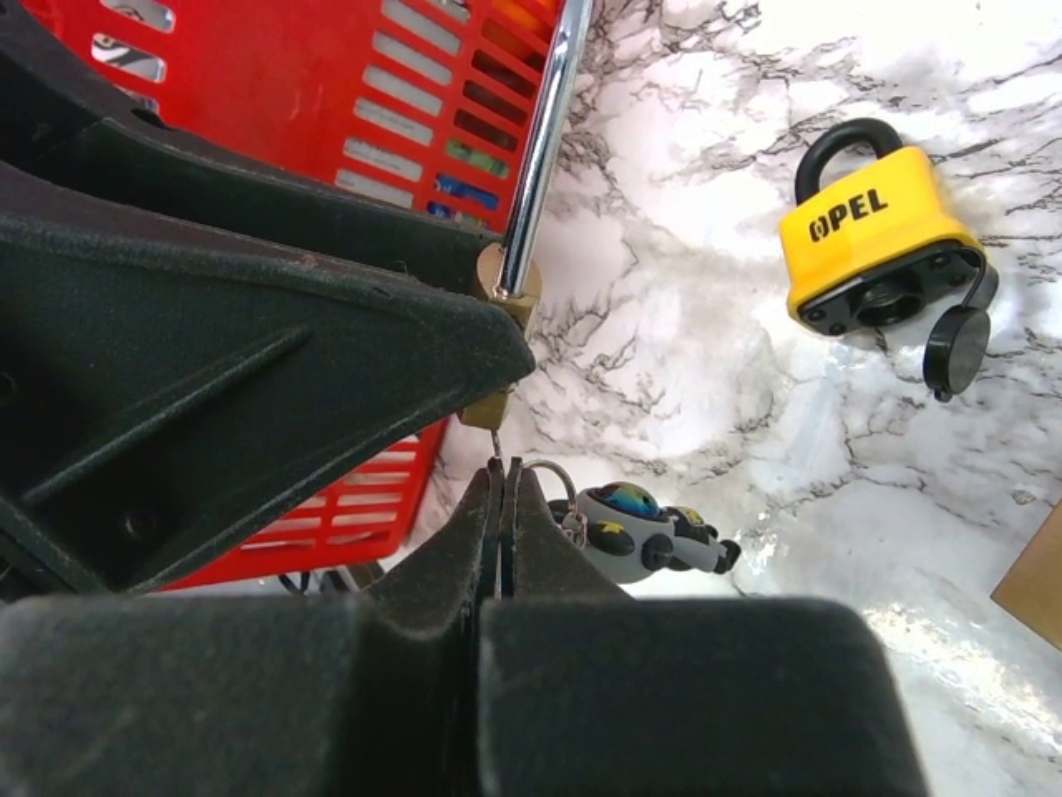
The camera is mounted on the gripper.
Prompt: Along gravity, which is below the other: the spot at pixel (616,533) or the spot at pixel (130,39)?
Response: The spot at pixel (616,533) is lower.

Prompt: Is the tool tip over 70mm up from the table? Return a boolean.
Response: True.

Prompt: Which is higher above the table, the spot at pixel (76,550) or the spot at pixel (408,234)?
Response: The spot at pixel (76,550) is higher.

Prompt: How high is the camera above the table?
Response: It's 198mm up.

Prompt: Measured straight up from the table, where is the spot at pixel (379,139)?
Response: It's 96mm up.

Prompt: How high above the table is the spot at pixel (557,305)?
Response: It's 0mm up.

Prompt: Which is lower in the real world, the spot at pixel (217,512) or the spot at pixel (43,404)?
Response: The spot at pixel (217,512) is lower.

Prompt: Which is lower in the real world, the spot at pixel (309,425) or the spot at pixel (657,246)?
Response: It's the spot at pixel (657,246).

